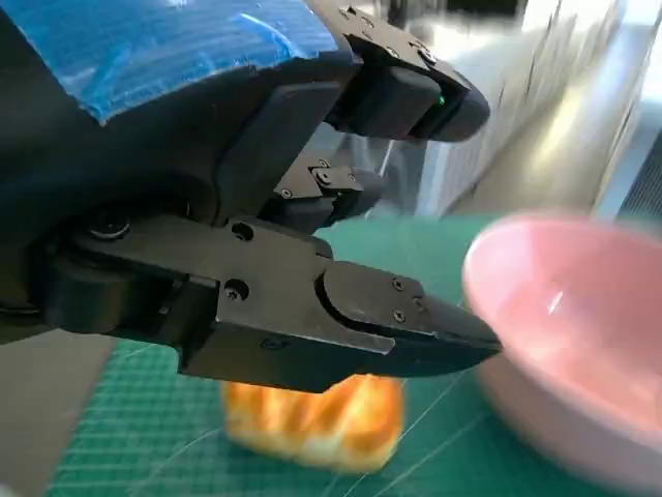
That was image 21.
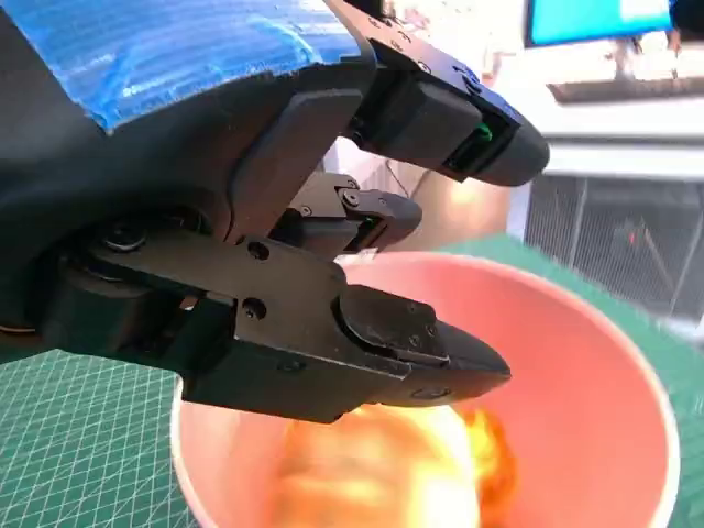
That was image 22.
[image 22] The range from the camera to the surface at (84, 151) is 5 centimetres.
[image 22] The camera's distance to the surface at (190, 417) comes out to 17 centimetres.
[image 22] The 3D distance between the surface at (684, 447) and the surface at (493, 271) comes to 15 centimetres.
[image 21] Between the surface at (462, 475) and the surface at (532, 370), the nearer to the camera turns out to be the surface at (532, 370).
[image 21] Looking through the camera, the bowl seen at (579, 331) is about 31 centimetres away.
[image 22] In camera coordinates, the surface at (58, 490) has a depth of 25 centimetres.
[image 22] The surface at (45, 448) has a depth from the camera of 28 centimetres.
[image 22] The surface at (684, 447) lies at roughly 24 centimetres from the camera.
